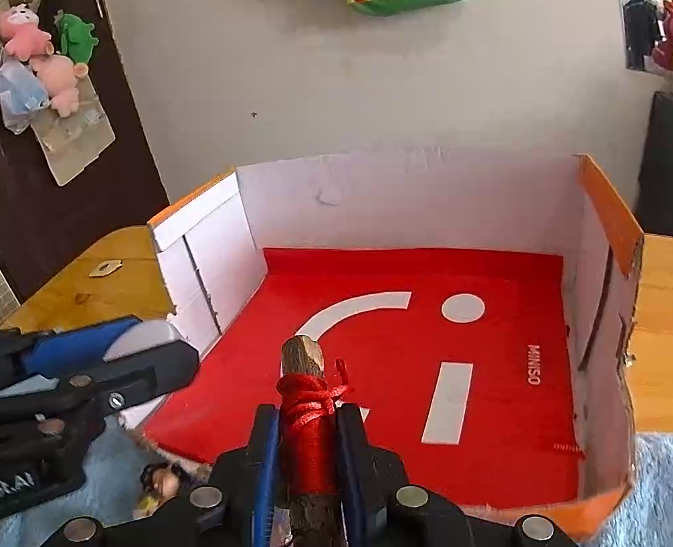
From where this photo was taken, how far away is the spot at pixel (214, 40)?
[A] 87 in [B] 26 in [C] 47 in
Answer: C
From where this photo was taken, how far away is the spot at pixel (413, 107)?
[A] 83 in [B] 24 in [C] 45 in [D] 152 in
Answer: C
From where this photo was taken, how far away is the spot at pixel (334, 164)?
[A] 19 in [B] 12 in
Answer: B
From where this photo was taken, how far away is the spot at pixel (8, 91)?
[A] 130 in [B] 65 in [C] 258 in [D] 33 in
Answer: D
